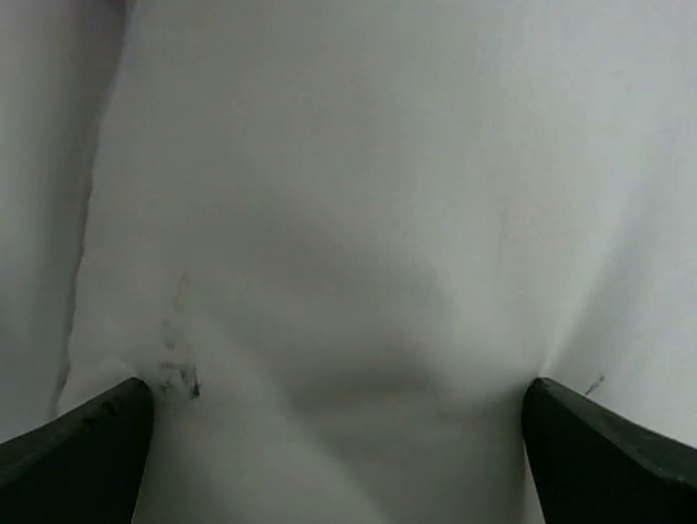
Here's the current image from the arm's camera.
Relative to the camera, the pillow at (352, 199) sits at a depth of 14 cm.
Between the spot at pixel (341, 474) and the spot at pixel (599, 116), the greater distance from the camera belongs to the spot at pixel (599, 116).
The depth of the spot at pixel (32, 33) is 23 cm.
Between the pillow at (352, 199) and the spot at pixel (471, 426), the distance is 6 cm.
The distance separating the spot at pixel (491, 21) and the spot at pixel (32, 33) is roughly 17 cm.
Of the spot at pixel (39, 376) and the spot at pixel (471, 426), the one in front from the camera's view is the spot at pixel (471, 426).
Along the camera's viewing axis, the spot at pixel (291, 110) is 15 cm out.
From the lens, the spot at pixel (491, 21) is about 16 cm away.
